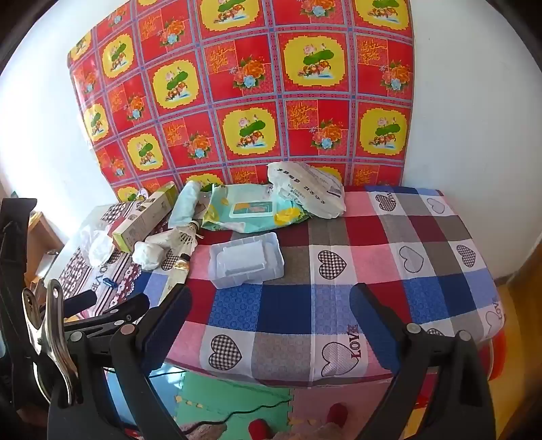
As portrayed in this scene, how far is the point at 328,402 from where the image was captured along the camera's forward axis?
651 millimetres

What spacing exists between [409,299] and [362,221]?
0.18 meters

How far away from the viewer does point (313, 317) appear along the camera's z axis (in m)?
0.26

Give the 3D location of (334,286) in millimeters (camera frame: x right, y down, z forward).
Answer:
(91, 87, 287)

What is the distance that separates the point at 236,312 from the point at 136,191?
528mm

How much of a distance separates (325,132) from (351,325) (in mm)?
364

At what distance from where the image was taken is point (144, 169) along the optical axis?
0.50 m

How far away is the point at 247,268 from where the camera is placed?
301 mm

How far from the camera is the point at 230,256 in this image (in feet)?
1.05

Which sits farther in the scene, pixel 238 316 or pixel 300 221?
pixel 300 221

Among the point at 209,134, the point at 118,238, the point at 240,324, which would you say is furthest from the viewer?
the point at 209,134

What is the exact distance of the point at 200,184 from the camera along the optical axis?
1.542 feet

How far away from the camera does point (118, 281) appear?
340mm

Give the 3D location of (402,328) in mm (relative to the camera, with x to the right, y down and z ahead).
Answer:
(56, 43, 68)

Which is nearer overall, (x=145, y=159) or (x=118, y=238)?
(x=118, y=238)

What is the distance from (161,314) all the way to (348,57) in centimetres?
45.8

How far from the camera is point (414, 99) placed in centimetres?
30.6
